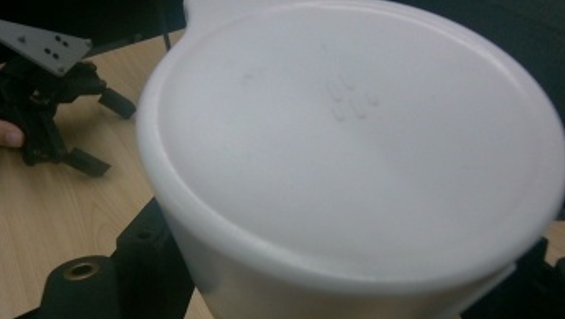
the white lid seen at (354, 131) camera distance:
6.3 centimetres.
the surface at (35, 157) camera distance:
33.6 centimetres.
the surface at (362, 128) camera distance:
6.4 centimetres.
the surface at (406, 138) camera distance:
6.3 centimetres.
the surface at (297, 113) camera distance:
6.5 centimetres.
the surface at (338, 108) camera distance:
6.6 centimetres.
